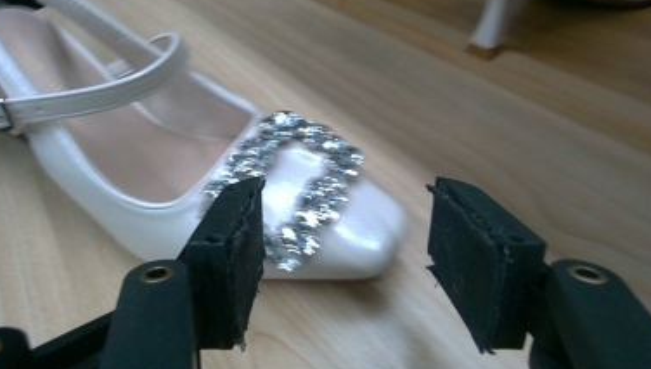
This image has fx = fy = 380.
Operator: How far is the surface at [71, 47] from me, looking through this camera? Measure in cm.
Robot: ~19.1 cm.
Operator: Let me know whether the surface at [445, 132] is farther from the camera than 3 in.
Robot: Yes.
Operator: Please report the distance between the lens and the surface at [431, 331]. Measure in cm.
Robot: ~13.4 cm.
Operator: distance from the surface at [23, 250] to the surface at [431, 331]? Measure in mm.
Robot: ~189 mm.
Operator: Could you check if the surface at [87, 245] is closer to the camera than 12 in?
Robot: Yes.
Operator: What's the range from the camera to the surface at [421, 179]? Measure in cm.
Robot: ~17.8 cm.
